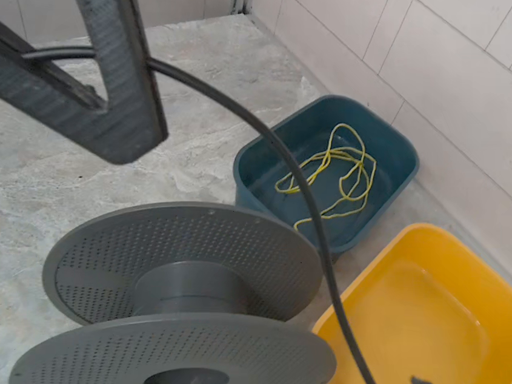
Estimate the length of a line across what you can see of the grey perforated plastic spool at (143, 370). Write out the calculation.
True size ≈ 17.8 cm
Edges: (10, 380), (334, 358)
Size in the image = sqrt((334 - 10)^2 + (380 - 358)^2) = 325 px
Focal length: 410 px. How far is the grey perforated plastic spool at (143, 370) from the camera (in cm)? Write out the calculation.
Depth = focal length * true size / size in the image = 410 * 17.8 / 325 = 22.5 cm
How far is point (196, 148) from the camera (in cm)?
53.9
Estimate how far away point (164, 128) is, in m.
0.12
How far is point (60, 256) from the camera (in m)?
0.24
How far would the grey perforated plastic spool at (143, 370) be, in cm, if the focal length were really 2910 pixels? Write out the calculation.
Depth = focal length * true size / size in the image = 2910 * 17.8 / 325 = 159.4 cm
